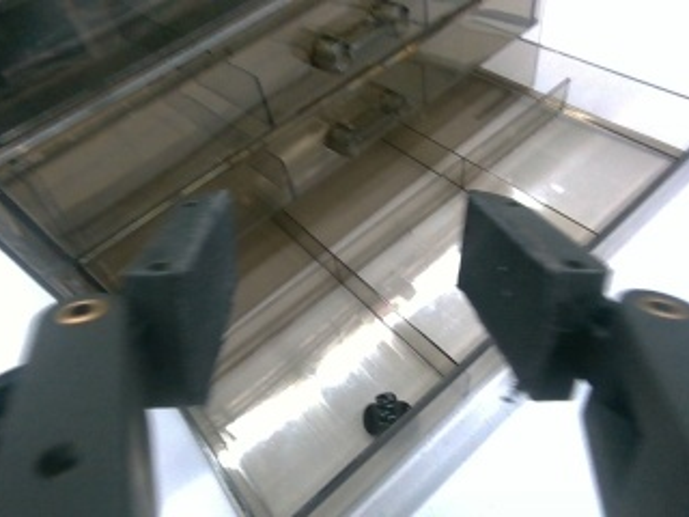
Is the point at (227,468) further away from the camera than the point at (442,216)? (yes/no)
No.

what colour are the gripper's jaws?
they're dark grey, close to black.

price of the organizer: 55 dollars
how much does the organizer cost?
55 dollars

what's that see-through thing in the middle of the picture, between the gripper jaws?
it's an open clear plastic drawer split up by dividers.

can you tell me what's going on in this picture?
a gripper's two dark jaws are over an open clear plastic drawer with dividers, which has a small black object inside.

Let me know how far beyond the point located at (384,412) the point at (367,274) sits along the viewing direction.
About 1.7 inches.

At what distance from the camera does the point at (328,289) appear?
About 7.6 inches.

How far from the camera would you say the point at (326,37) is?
About 5.6 inches.

